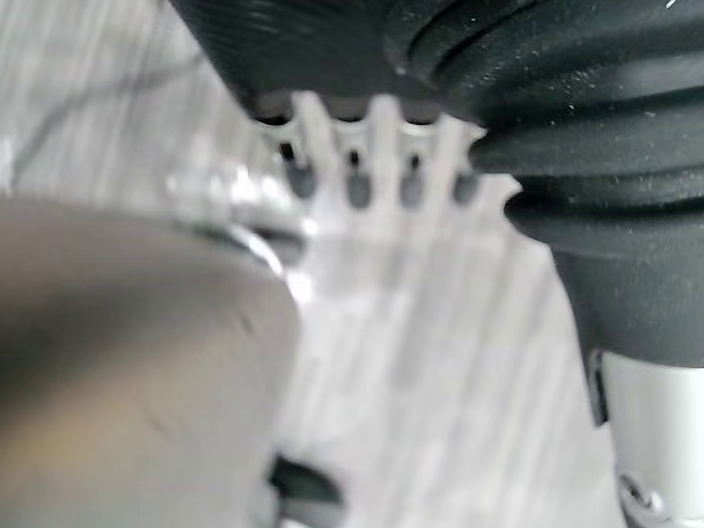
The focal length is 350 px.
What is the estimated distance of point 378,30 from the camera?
7.0cm

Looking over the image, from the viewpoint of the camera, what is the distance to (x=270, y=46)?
0.272 ft

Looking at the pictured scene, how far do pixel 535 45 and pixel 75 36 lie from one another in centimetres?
75.4

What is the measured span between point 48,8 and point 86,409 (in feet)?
2.431

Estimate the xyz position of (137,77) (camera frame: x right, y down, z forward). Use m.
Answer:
(-0.330, -0.288, 0.575)

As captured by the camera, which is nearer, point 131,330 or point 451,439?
point 131,330

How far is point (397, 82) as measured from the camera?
0.092m

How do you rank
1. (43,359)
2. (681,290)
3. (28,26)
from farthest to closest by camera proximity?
(28,26), (43,359), (681,290)

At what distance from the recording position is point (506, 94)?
63mm

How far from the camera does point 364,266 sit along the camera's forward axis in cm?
59.8

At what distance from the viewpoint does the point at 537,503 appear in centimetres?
62.6

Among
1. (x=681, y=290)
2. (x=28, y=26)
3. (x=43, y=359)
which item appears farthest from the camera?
(x=28, y=26)

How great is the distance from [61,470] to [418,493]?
25.83 inches

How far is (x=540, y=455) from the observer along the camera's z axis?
0.622 m

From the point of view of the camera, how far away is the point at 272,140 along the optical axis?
0.138m

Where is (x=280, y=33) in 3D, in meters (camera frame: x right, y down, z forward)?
(-0.015, -0.050, 0.079)

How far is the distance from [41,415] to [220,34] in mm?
107

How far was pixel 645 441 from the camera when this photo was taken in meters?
0.076

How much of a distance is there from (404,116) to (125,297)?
0.118 m

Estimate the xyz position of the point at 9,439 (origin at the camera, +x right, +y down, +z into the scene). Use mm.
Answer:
(-86, 44, 91)

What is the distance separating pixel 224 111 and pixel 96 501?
578 millimetres

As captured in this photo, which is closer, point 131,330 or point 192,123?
point 131,330
